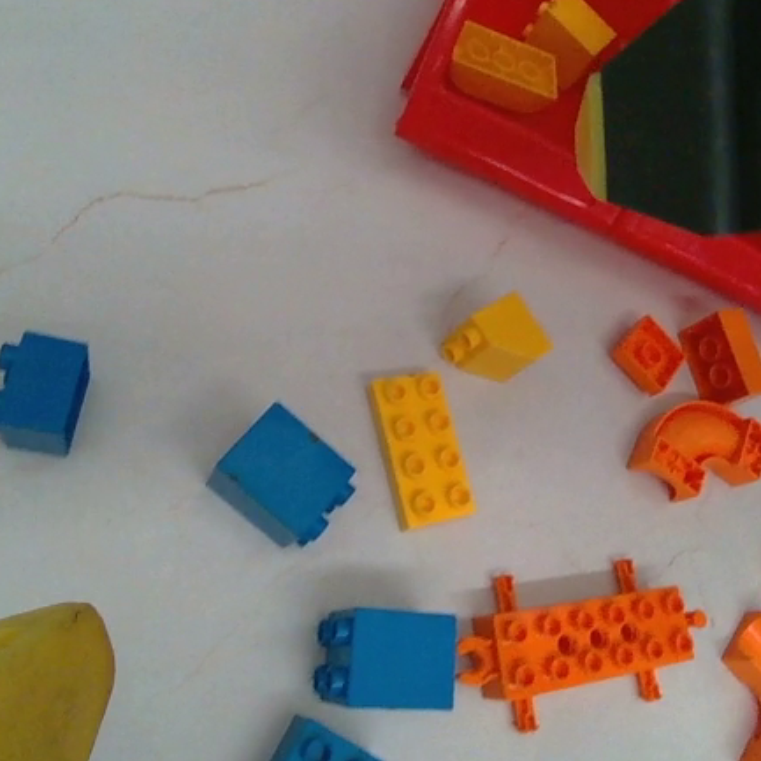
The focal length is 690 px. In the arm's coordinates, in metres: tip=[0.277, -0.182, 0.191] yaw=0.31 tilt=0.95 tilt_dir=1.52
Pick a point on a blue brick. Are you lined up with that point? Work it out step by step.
Blue brick: pixel (389, 658)
Spot straight below the gripper: (231, 668)
Error right in the picture ≈ 0.046 m
Error up in the picture ≈ 0.003 m
Picture right, in the arm's axes = (cos(yaw), sin(yaw)) = (cos(0.31), sin(0.31)) = (0.952, 0.305)
Picture up, in the arm's axes = (-sin(yaw), cos(yaw)) = (-0.305, 0.952)
Move = error right × picture right + error up × picture up = 0.046 × (0.952, 0.305) + 0.003 × (-0.305, 0.952) = (0.043, 0.017) m
Target = tip + move = (0.277, -0.182) + (0.043, 0.017) = (0.320, -0.165) m
Length of the move = √(0.043² + 0.017²) = 0.046 m
Lined up (within 0.02 m)? 0.046 ≥ 0.02, so no
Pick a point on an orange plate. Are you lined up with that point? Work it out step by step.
Orange plate: pixel (591, 637)
Spot straight below the gripper: (231, 668)
Error right in the picture ≈ 0.141 m
Error up in the picture ≈ 0.013 m
Picture right, in the arm's axes = (cos(yaw), sin(yaw)) = (cos(0.31), sin(0.31)) = (0.952, 0.305)
Picture up, in the arm's axes = (-sin(yaw), cos(yaw)) = (-0.305, 0.952)
Move = error right × picture right + error up × picture up = 0.141 × (0.952, 0.305) + 0.013 × (-0.305, 0.952) = (0.130, 0.055) m
Target = tip + move = (0.277, -0.182) + (0.130, 0.055) = (0.407, -0.127) m
Length of the move = √(0.130² + 0.055²) = 0.141 m
Lined up (within 0.02 m)? 0.141 ≥ 0.02, so no
